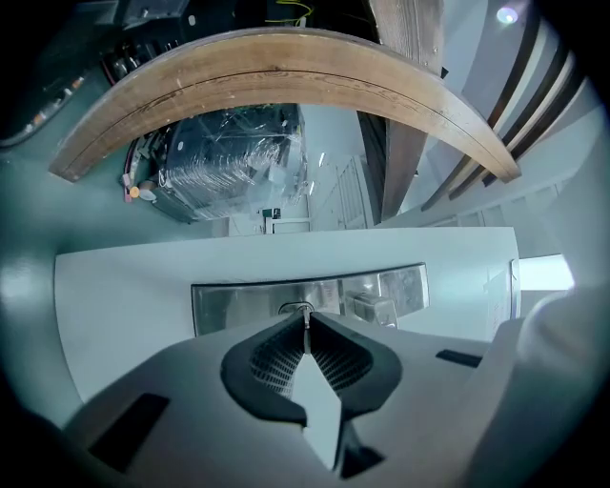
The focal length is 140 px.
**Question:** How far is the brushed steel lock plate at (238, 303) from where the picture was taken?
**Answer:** 15.0cm.

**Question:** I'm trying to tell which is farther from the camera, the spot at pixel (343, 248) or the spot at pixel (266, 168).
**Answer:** The spot at pixel (266, 168).

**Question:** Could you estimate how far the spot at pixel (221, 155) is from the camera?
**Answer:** 58.8cm.

